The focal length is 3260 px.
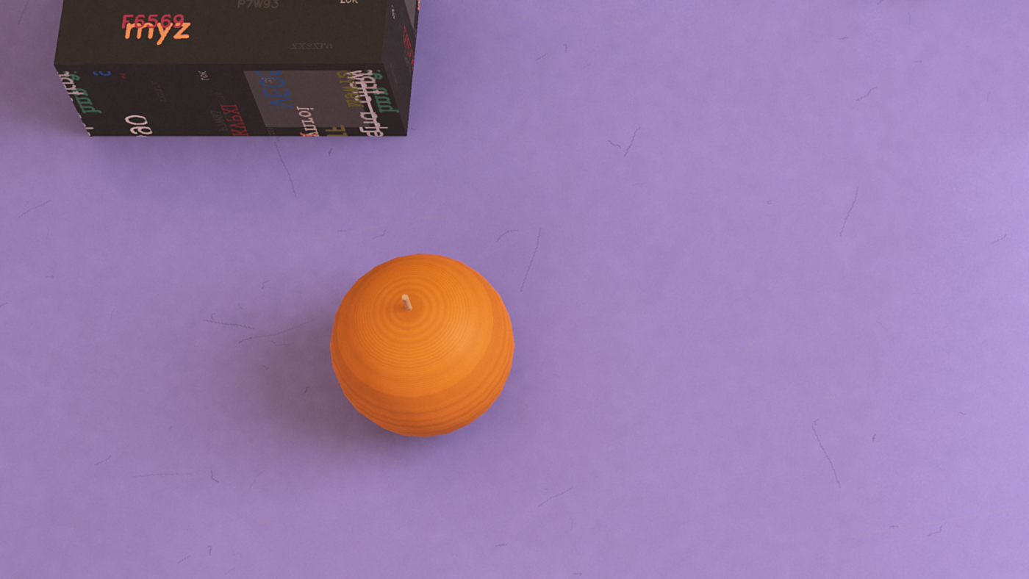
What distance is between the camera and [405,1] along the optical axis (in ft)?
4.650

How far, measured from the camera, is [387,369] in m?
1.305

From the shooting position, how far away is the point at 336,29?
1376mm

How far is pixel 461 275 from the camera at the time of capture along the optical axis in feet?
4.337

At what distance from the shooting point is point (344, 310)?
4.345ft

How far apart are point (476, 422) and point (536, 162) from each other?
0.124 metres

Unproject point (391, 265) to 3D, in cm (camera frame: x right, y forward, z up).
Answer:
(-5.0, 132.6, 1.0)

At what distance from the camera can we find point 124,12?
139.4 centimetres

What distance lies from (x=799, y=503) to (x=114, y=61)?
34.4 cm

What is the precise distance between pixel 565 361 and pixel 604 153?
100 mm

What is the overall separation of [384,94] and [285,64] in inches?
1.81

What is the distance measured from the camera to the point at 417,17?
4.744ft

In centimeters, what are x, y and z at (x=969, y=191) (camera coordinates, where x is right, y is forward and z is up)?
(19.2, 137.7, 4.1)

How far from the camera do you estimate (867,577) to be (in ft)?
4.284

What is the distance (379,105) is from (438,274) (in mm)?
113

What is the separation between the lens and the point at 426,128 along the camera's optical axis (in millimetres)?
1424

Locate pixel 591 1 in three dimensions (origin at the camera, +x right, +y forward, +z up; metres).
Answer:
(0.034, 1.442, 0.127)

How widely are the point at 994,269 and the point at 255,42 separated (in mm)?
324
